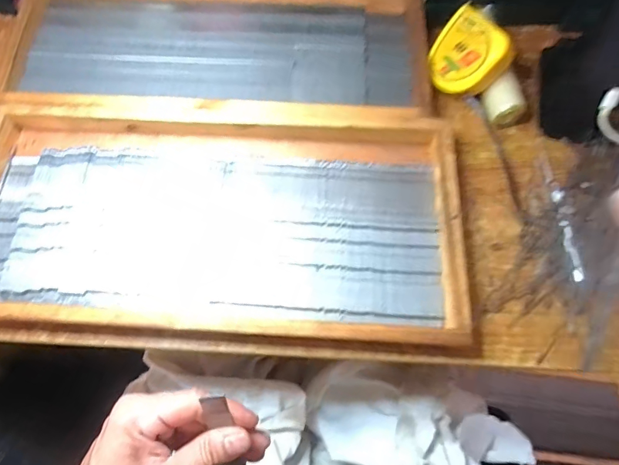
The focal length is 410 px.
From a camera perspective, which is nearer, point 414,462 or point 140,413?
point 140,413

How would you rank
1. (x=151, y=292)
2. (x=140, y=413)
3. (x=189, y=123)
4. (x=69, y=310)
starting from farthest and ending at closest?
(x=189, y=123), (x=151, y=292), (x=69, y=310), (x=140, y=413)

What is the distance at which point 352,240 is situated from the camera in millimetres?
366

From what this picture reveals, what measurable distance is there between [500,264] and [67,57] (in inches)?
18.73

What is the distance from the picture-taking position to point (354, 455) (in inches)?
17.41

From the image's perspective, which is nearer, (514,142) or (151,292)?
(151,292)

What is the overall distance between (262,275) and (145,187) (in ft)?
0.462

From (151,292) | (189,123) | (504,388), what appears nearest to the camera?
(151,292)

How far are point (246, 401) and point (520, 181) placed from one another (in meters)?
0.360

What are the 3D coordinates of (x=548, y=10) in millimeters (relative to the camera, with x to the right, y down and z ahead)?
(257, -240, 454)

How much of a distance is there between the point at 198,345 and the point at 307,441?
0.252 metres

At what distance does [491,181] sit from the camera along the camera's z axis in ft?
1.309

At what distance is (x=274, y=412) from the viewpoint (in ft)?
1.491

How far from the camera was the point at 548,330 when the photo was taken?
0.362m

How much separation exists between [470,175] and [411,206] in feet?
0.231

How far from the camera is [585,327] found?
36.3cm

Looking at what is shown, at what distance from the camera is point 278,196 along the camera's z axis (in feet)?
1.233

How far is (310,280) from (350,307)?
4.0 centimetres

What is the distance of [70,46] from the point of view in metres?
0.416

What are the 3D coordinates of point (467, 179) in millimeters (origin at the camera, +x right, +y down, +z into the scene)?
(149, -51, 401)

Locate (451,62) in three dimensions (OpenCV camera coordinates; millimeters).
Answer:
(136, -164, 400)

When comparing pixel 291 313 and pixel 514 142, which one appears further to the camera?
pixel 514 142

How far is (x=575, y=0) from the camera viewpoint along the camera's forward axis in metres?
0.442
